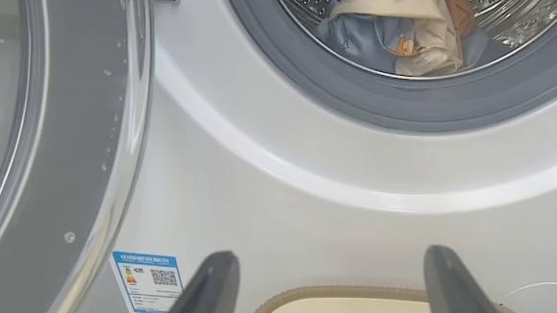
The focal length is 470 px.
I'd like the distance from the camera to the spot at pixel <246, 21>. I need it in cm. A rough figure will do.
Answer:
34
Assess if the spot at pixel <202, 14> is at a larger distance from the camera than the spot at pixel <286, 228>. (Y/N)
Answer:
N.
how far is the spot at pixel <273, 287> from the spot at pixel <202, 14> in real life
I need it in cm. A rough figure will do.
Answer:
28
From the camera's point of view, is the spot at pixel <112, 192> more than 40 cm away? (Y/N)
Answer:
N.
How far back from the lens is the spot at pixel <294, 83> in cm? A rough figure will do.
Answer:
37
